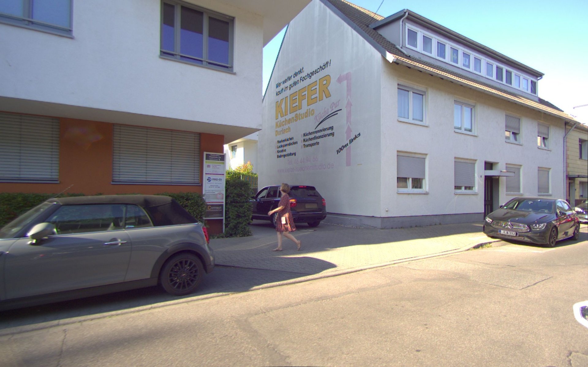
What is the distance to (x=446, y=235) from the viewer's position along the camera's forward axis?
31.6 feet

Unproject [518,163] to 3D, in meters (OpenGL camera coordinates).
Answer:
(12.86, 1.26, -17.47)

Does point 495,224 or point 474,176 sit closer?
point 495,224

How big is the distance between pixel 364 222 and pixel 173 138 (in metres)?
7.52

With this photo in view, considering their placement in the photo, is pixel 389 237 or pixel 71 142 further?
pixel 389 237

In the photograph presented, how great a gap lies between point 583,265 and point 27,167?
12520mm

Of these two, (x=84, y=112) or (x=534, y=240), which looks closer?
(x=84, y=112)

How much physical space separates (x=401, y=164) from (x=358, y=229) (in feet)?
12.8

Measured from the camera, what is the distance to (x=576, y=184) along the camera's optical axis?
75.0 ft

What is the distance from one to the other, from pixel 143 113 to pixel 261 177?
12706 millimetres

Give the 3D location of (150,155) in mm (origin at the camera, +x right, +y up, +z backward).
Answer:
(-4195, 836, -8686)

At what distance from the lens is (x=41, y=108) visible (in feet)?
24.4

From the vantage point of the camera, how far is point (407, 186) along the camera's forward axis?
1248 cm

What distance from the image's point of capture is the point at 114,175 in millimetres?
8112

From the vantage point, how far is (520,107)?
17.4 metres

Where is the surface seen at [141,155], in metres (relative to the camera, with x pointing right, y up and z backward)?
(-4.41, 0.82, -8.57)

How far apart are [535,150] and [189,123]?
66.5ft

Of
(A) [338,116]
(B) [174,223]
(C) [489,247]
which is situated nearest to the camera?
(B) [174,223]

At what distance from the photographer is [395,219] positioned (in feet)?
39.2

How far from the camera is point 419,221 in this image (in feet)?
41.5

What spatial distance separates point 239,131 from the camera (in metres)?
10.2

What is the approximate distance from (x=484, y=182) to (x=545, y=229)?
25.2ft

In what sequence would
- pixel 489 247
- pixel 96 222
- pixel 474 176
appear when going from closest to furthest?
1. pixel 96 222
2. pixel 489 247
3. pixel 474 176
